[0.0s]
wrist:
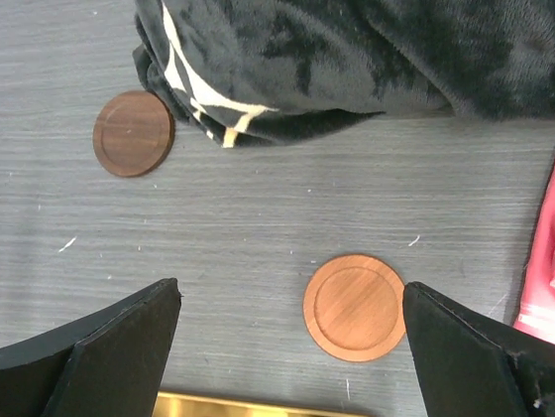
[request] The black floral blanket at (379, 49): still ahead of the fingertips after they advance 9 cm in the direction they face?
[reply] yes
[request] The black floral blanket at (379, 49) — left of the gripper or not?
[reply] no
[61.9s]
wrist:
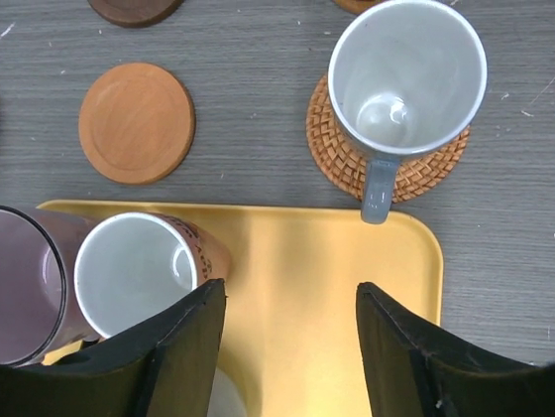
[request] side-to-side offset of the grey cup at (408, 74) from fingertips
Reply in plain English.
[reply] Roughly 6.9 cm to the right for the grey cup at (408, 74).
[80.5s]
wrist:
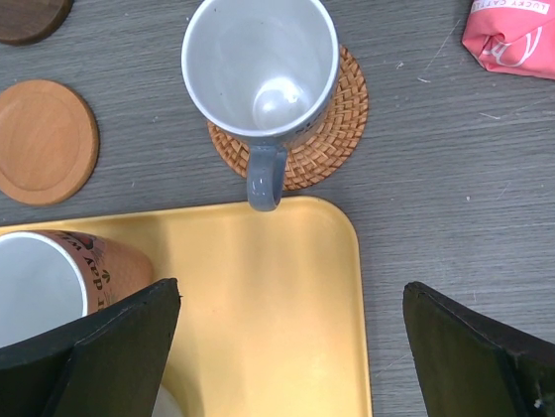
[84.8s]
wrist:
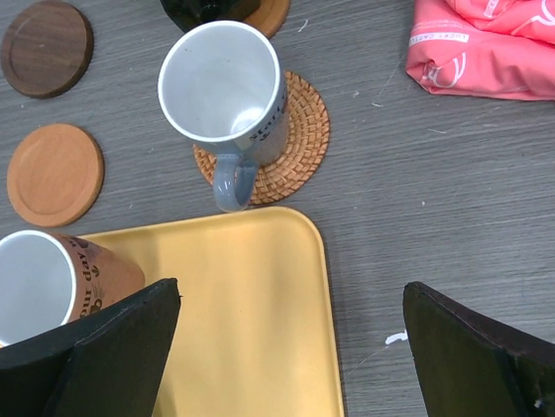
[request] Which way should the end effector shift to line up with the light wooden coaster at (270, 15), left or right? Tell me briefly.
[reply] Left, I think.
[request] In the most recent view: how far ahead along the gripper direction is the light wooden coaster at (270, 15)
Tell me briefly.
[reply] Roughly 24.9 cm.
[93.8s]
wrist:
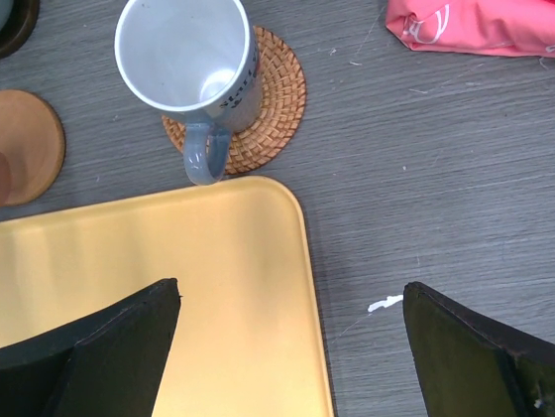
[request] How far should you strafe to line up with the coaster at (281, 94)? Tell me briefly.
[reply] Roughly 0.8 cm to the left for the coaster at (281, 94).
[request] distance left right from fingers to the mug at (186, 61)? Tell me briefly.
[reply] From here, 6.7 cm to the left.
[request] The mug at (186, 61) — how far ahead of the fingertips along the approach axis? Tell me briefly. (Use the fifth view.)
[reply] 16.3 cm ahead.
